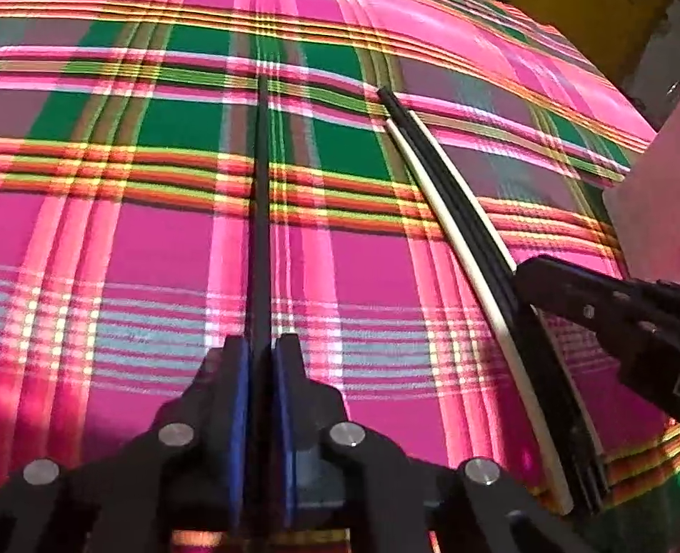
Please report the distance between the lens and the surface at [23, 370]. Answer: 99 millimeters.
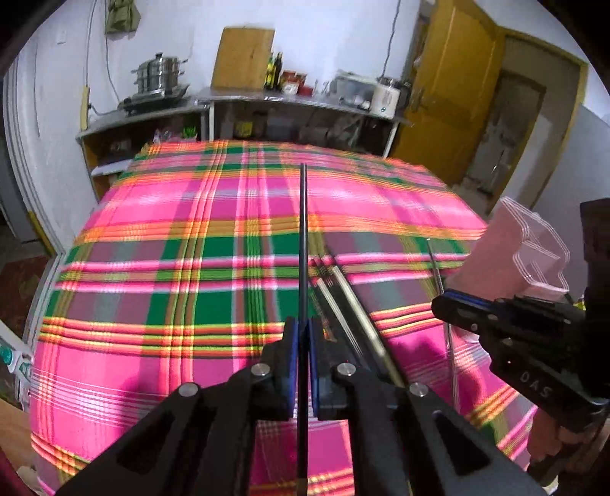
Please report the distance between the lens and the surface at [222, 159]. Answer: 398 millimeters.
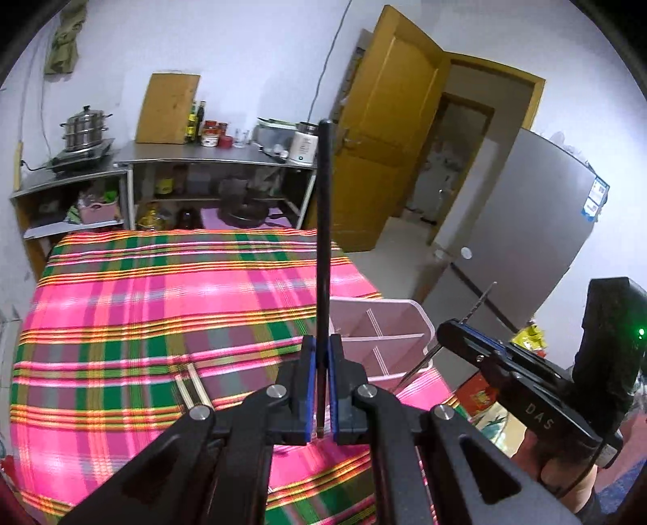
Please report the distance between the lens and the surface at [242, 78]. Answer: 1089 millimeters.
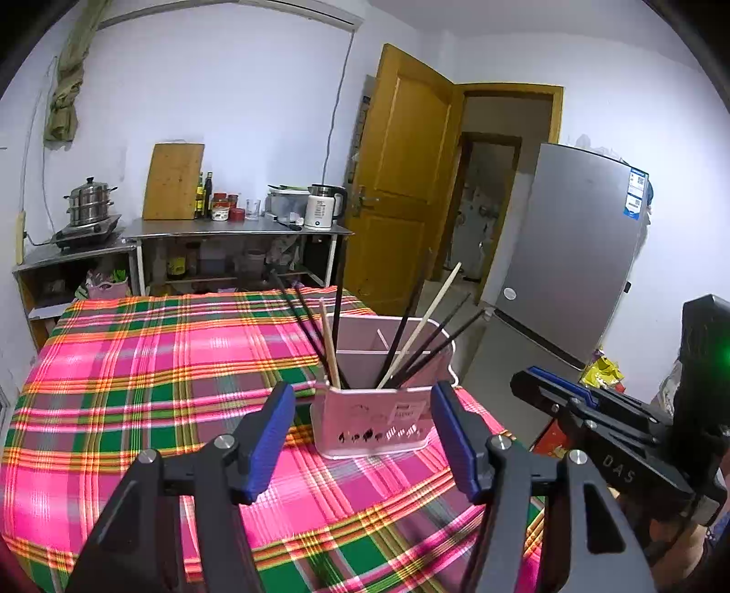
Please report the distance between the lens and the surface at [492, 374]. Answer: 1164 millimeters.
